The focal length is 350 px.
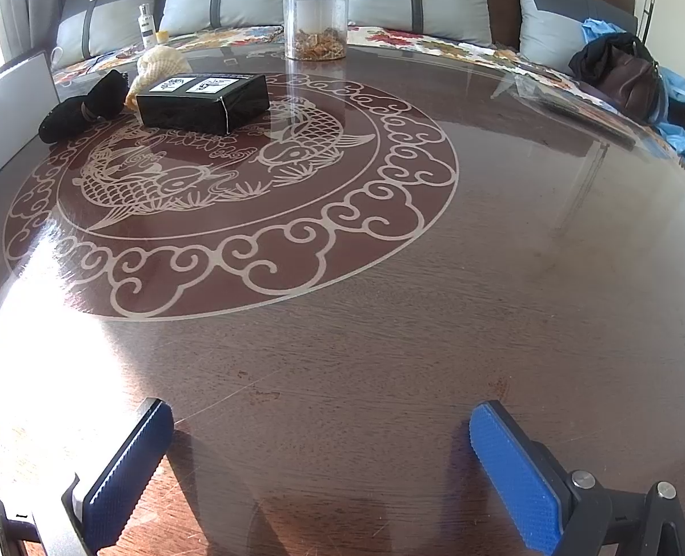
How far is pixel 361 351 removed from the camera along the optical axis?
13.0 cm

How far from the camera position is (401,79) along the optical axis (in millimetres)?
348

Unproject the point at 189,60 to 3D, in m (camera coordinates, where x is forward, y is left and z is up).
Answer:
(0.424, 0.223, 0.336)

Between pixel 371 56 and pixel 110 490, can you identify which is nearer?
pixel 110 490

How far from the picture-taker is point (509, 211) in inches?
7.69

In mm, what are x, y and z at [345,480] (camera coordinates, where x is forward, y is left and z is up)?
(99, -2, -64)

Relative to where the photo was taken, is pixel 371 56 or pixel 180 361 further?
pixel 371 56

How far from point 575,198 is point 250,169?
9.11 inches

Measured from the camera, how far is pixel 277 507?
91 mm

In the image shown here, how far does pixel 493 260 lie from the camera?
167 millimetres

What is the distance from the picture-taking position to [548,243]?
0.180m

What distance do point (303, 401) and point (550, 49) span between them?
138.7 cm

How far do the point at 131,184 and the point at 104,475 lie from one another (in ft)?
0.648

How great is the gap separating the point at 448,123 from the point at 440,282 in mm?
184

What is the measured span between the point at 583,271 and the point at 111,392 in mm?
241

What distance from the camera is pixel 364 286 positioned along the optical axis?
15.1 centimetres

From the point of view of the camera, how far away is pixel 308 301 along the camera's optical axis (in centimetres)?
14.4

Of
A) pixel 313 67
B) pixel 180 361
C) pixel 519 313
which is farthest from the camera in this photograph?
pixel 313 67

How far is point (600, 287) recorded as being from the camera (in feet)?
0.529

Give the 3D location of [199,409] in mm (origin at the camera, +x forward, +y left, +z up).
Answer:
(111, 50, -46)

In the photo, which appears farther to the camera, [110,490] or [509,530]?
[509,530]

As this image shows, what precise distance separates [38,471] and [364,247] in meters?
0.177

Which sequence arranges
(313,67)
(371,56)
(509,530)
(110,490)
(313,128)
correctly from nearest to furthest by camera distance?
(110,490) → (509,530) → (313,128) → (313,67) → (371,56)
